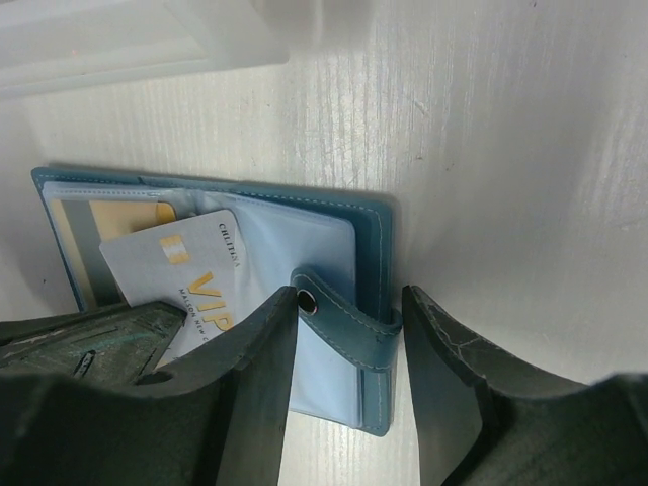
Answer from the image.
Which is farther away in this picture, the spot at pixel 460,433 or the spot at pixel 416,172?
The spot at pixel 416,172.
Find the depth of the spot at pixel 583,322.
12.9 cm.
Distance of the spot at pixel 619,239 from the lens?
11.6 cm.
